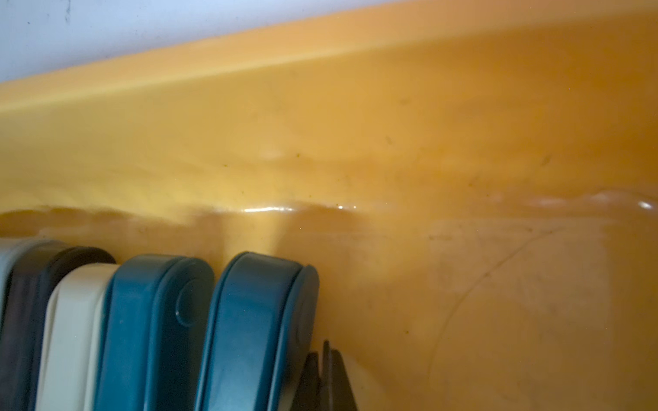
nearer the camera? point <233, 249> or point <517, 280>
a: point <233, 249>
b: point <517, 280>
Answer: b
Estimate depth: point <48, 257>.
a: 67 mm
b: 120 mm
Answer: b
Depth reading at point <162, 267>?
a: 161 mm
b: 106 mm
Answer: b
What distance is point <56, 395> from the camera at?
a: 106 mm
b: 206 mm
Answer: a
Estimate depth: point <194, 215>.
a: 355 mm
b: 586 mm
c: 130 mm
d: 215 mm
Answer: c
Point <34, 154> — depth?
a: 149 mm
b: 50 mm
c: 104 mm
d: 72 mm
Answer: c
